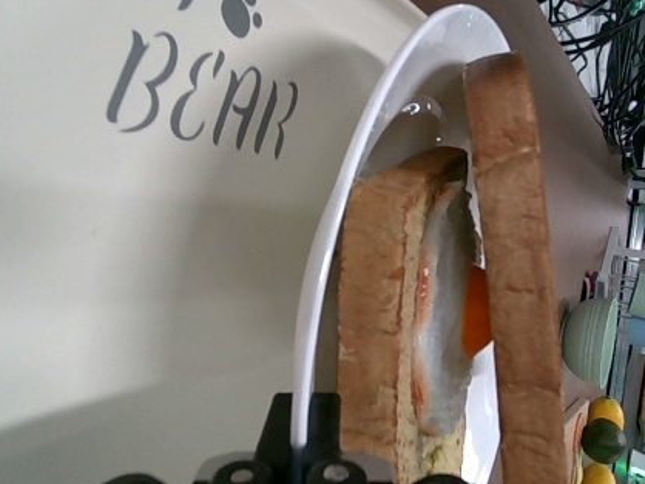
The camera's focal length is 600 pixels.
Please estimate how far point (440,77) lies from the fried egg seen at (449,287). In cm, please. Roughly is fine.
7 cm

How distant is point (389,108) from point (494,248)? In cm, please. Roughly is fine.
5 cm

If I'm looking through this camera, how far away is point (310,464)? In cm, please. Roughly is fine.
13 cm

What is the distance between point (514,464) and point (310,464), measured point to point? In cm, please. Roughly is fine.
7 cm

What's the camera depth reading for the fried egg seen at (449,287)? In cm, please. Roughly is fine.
18 cm

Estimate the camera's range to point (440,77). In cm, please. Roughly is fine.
20 cm

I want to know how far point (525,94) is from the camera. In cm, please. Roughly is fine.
16 cm

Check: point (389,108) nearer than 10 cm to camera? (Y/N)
N

